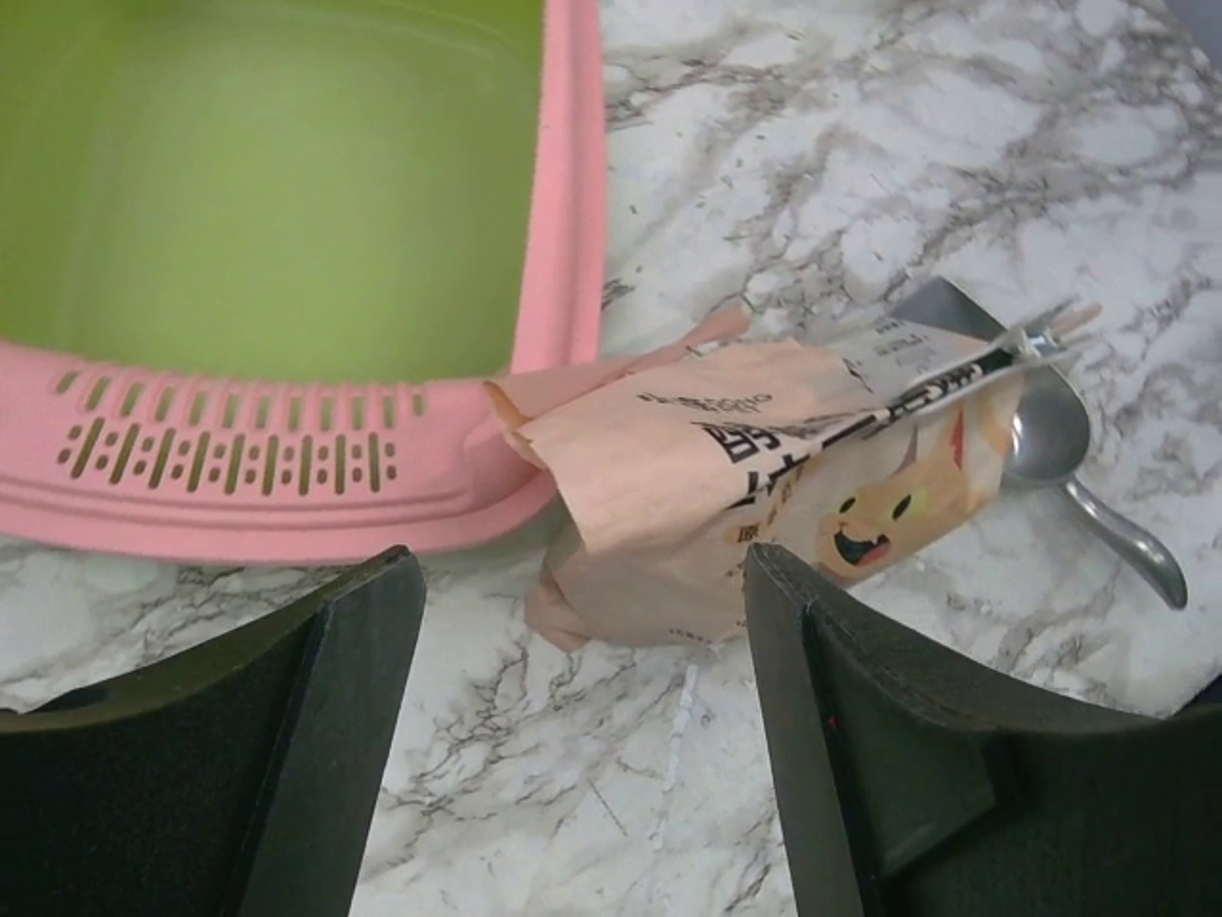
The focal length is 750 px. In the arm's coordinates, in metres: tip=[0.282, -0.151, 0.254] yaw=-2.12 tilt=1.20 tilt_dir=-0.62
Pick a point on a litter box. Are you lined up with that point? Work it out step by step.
Litter box: pixel (294, 218)
Spot straight below the gripper: (513, 655)
Gap right in the picture ≈ -0.128 m
Gap up in the picture ≈ 0.229 m
Picture right, in the arm's axes = (cos(yaw), sin(yaw)) = (cos(-2.12), sin(-2.12)) = (-0.522, -0.853)
Picture up, in the arm's axes = (-sin(yaw), cos(yaw)) = (0.853, -0.522)
Move = gap right * picture right + gap up * picture up = -0.128 * (-0.522, -0.853) + 0.229 * (0.853, -0.522) = (0.262, -0.010) m
Target = tip + move = (0.282, -0.151) + (0.262, -0.010) = (0.544, -0.161) m
Length of the move = sqrt(0.262^2 + (-0.010)^2) = 0.262 m
Lined up (within 0.02 m)? 0.262 >= 0.02, so no
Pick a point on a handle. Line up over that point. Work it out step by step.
Handle: pixel (1138, 549)
Spot straight below the gripper: (513, 655)
Gap right in the picture ≈ 0.338 m
Gap up in the picture ≈ 0.055 m
Picture right, in the arm's axes = (cos(yaw), sin(yaw)) = (cos(-2.12), sin(-2.12)) = (-0.522, -0.853)
Picture up, in the arm's axes = (-sin(yaw), cos(yaw)) = (0.853, -0.522)
Move = gap right * picture right + gap up * picture up = 0.338 * (-0.522, -0.853) + 0.055 * (0.853, -0.522) = (-0.130, -0.317) m
Target = tip + move = (0.282, -0.151) + (-0.130, -0.317) = (0.152, -0.468) m
Length of the move = sqrt((-0.130)^2 + (-0.317)^2) = 0.343 m
Lined up before the move (within 0.02 m)? 0.343 >= 0.02, so no
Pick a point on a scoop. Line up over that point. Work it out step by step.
Scoop: pixel (1051, 419)
Spot straight below the gripper: (513, 655)
Gap right in the picture ≈ 0.312 m
Gap up in the picture ≈ 0.137 m
Picture right, in the arm's axes = (cos(yaw), sin(yaw)) = (cos(-2.12), sin(-2.12)) = (-0.522, -0.853)
Picture up, in the arm's axes = (-sin(yaw), cos(yaw)) = (0.853, -0.522)
Move = gap right * picture right + gap up * picture up = 0.312 * (-0.522, -0.853) + 0.137 * (0.853, -0.522) = (-0.046, -0.338) m
Target = tip + move = (0.282, -0.151) + (-0.046, -0.338) = (0.236, -0.489) m
Length of the move = sqrt((-0.046)^2 + (-0.338)^2) = 0.341 m
Lined up before the move (within 0.02 m)? 0.341 >= 0.02, so no
